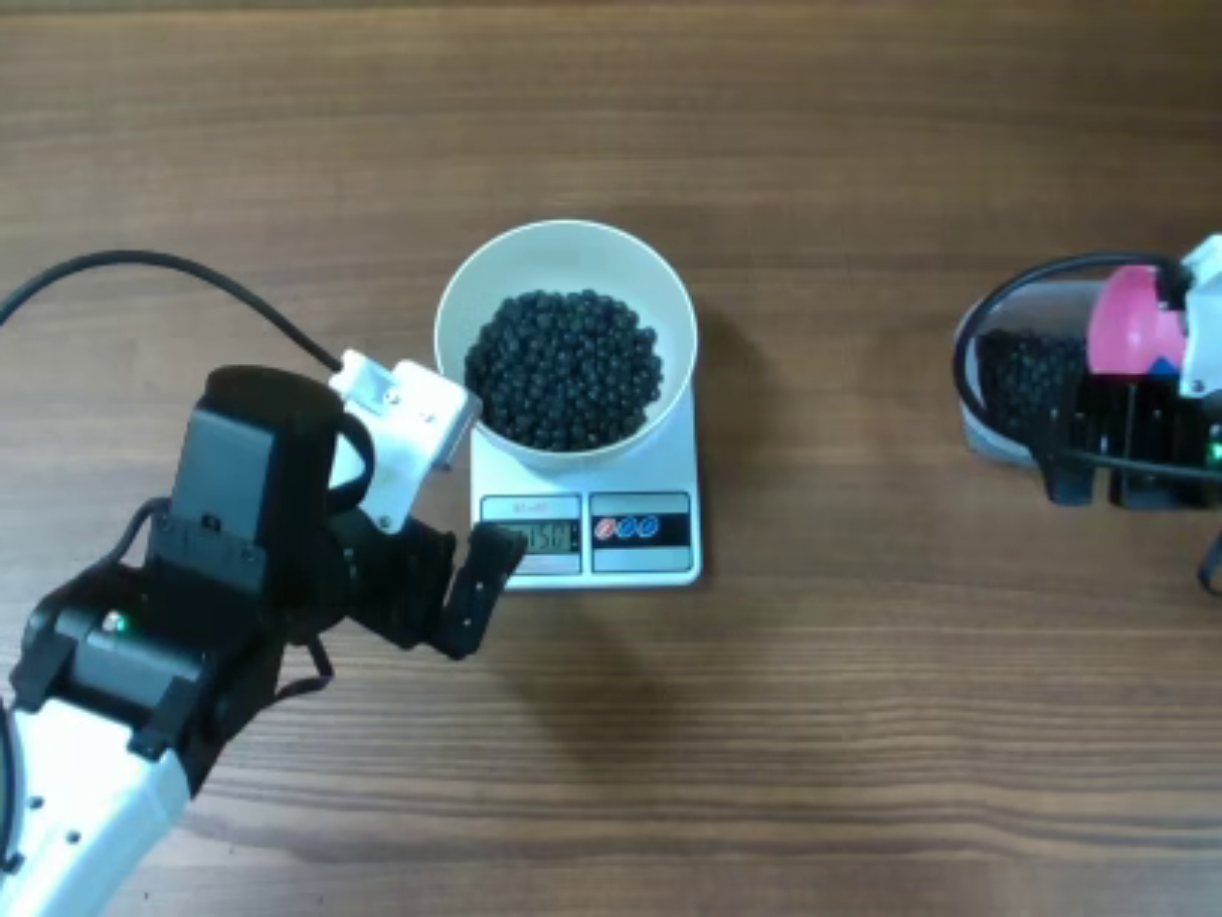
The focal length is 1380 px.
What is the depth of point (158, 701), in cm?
49.8
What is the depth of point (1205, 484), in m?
0.661
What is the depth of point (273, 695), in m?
0.566
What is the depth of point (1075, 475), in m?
0.704
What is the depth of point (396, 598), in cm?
66.7
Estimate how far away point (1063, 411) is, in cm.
69.8
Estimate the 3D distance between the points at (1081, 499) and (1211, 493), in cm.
6.4
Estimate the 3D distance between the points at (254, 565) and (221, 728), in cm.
6.8
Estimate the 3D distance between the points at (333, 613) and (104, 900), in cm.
17.4
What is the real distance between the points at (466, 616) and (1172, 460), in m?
0.356
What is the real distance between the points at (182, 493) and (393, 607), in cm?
15.1
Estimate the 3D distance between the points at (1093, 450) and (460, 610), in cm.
33.0
